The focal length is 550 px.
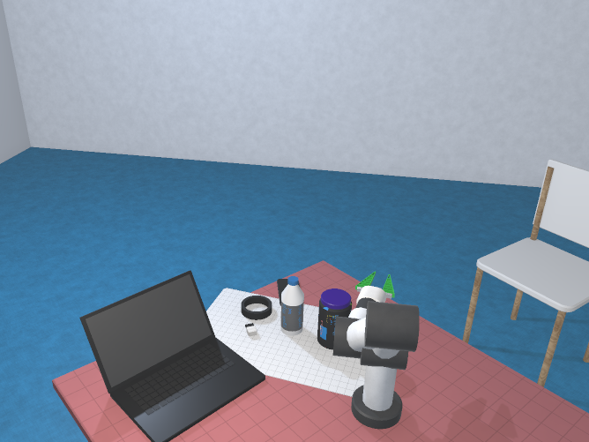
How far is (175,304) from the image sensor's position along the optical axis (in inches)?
58.91

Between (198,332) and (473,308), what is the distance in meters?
1.465

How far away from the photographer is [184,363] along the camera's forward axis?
57.23 inches

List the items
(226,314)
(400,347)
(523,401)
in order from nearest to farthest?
1. (400,347)
2. (523,401)
3. (226,314)

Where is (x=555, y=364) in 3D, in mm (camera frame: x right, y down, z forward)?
(1176, 651, 2533)

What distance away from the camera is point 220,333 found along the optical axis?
158.8 centimetres

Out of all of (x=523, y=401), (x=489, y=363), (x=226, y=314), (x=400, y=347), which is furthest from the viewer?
(x=226, y=314)

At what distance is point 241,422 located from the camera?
4.258ft

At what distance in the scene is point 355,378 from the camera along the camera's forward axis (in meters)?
1.441

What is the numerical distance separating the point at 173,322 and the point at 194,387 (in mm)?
196

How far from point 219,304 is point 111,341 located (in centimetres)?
41.2

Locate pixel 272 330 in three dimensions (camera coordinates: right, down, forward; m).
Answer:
(-0.067, 0.320, 1.610)

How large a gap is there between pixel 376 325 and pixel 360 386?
35.4cm

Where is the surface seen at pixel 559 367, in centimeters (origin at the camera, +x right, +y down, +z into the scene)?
(118.9, 65.9, 251.8)

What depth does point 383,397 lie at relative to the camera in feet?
4.199

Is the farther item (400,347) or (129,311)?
(129,311)

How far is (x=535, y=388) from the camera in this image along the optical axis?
1.433 meters

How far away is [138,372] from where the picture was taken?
4.603 feet

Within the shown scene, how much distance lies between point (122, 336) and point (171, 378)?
0.166 m

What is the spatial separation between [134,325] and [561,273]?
180.0 cm

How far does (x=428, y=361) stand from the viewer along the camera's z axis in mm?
1513

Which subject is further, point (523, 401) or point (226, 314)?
point (226, 314)
